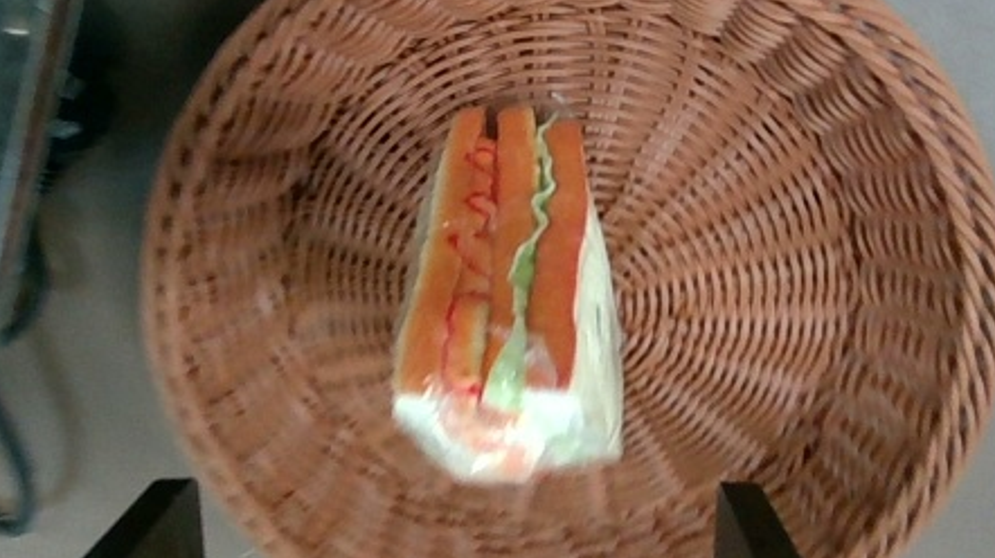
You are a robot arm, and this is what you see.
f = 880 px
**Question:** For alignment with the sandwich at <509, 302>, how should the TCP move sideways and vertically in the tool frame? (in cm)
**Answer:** To aim the arm at the sandwich at <509, 302>, jog it 0.7 centimetres to the right and 1.6 centimetres up.

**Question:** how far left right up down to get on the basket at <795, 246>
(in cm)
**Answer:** To point right at the basket at <795, 246>, I need to shift 11.1 centimetres to the right and 1.4 centimetres up.

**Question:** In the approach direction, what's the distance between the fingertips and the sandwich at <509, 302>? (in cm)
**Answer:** Counting only the direction the gripper points, the sandwich at <509, 302> is ahead of the jaw tips by 7.5 centimetres.

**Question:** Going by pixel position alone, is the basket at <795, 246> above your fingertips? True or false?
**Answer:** True.

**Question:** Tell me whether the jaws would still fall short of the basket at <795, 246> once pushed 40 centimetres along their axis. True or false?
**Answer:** False.

